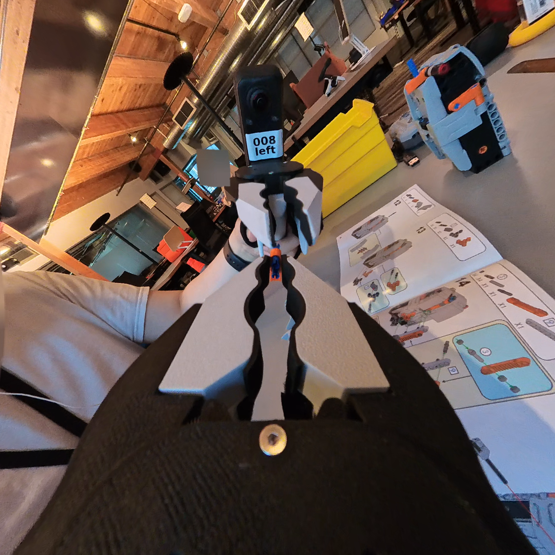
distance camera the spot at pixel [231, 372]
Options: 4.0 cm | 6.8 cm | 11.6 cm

6.8 cm

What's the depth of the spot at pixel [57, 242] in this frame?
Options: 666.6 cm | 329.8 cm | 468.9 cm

468.9 cm

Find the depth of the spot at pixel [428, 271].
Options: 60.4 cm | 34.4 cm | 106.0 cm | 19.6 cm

19.6 cm

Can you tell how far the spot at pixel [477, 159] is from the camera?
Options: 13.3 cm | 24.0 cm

24.0 cm

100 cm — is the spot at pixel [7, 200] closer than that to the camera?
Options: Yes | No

No

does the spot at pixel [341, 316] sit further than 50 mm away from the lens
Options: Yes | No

Yes

